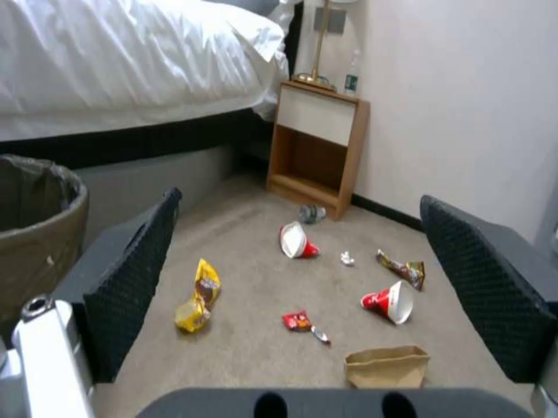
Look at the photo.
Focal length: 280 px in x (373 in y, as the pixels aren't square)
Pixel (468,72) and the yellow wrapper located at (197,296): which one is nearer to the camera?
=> the yellow wrapper located at (197,296)
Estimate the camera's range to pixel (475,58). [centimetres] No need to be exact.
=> roughly 120 centimetres
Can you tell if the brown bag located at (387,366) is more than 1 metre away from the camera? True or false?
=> false
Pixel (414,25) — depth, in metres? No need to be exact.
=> roughly 1.28 metres
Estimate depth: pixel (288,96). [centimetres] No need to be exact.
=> roughly 129 centimetres
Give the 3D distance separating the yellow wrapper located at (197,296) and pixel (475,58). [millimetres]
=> roughly 1329 millimetres
